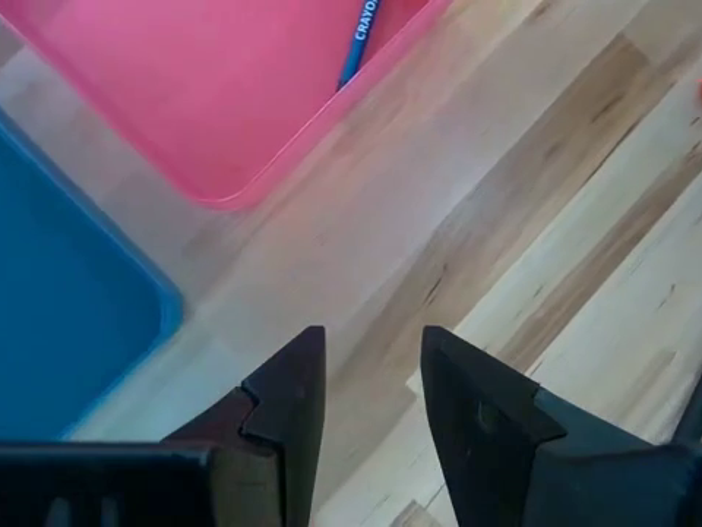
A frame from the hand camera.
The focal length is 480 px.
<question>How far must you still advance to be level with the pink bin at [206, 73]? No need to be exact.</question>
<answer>17 cm</answer>
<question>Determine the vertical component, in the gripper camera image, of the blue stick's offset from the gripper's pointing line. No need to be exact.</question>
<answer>8 cm up</answer>
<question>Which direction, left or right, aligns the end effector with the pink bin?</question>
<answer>Left</answer>
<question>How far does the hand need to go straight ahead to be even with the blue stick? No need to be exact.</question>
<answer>18 cm</answer>
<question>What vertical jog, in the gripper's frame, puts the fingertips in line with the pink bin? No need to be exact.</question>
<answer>7 cm up</answer>
